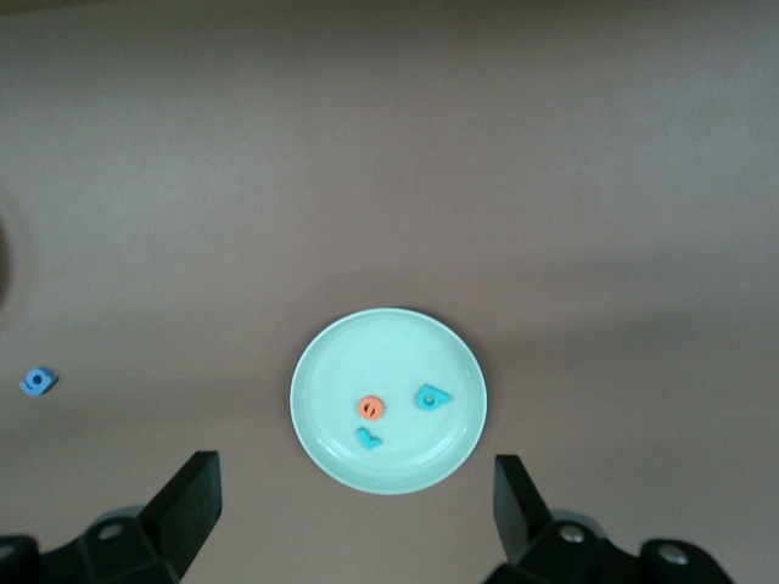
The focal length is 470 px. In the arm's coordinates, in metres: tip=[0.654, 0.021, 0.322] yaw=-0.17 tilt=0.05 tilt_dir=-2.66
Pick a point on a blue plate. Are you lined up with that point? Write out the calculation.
Blue plate: at (396, 355)
Where the gripper would land: (391, 310)
Error right in the picture: about 0.004 m
Error up in the picture: about -0.051 m
Picture right, in the arm's axes = (cos(yaw), sin(yaw)) = (cos(-0.17), sin(-0.17)) = (0.986, -0.169)
Picture up, in the arm's axes = (-sin(yaw), cos(yaw)) = (0.169, 0.986)
Move = error right * picture right + error up * picture up = 0.004 * (0.986, -0.169) + (-0.051) * (0.169, 0.986) = (-0.005, -0.051) m
New position = tip + move = (0.654, 0.021) + (-0.005, -0.051) = (0.649, -0.030) m
Distance to move = sqrt((-0.005)^2 + (-0.051)^2) = 0.051 m
Lined up (within 0.02 m)? 0.051 >= 0.02, so no
